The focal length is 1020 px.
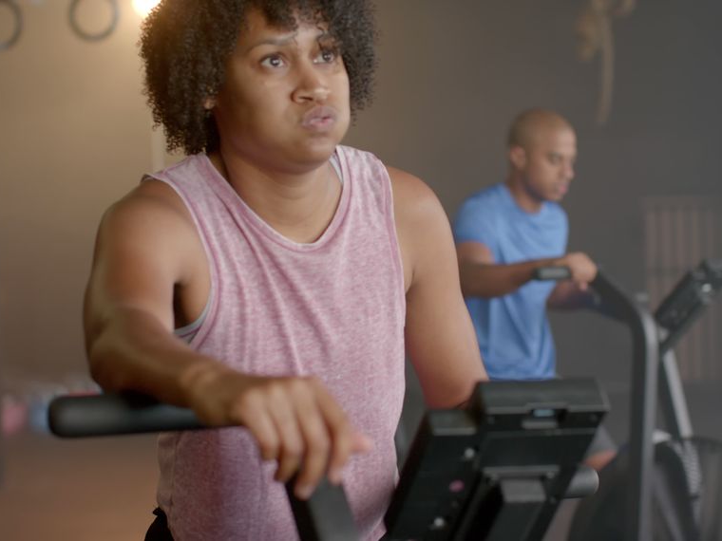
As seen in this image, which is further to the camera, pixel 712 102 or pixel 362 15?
pixel 712 102

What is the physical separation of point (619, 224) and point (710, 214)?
1.53 ft

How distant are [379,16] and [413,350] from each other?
8.42 ft

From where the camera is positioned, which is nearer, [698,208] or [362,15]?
[362,15]

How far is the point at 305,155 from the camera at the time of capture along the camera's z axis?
1.02m

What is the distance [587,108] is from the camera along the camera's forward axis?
17.3 ft

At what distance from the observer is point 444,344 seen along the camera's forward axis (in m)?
1.13

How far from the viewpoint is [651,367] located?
224cm

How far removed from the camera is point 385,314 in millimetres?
1073

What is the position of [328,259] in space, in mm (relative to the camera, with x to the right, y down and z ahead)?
(-34, -11, 1051)

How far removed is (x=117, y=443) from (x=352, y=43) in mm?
3118

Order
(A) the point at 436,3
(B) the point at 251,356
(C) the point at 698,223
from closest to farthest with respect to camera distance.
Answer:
(B) the point at 251,356, (A) the point at 436,3, (C) the point at 698,223

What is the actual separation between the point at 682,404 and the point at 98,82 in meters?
2.55

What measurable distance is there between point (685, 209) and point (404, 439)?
11.6 feet

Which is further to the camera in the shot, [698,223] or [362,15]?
[698,223]

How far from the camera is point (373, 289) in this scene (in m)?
1.07

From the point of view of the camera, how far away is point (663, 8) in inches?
205

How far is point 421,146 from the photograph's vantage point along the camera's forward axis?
14.5 ft

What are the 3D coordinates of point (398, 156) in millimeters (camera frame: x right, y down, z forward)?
(155, -472, 4210)

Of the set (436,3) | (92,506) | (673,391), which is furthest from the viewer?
(436,3)

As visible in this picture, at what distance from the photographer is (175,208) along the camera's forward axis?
100cm

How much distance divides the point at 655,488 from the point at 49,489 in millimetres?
2275

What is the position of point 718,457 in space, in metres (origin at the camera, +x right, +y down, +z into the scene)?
(0.79, 0.41, 2.24)
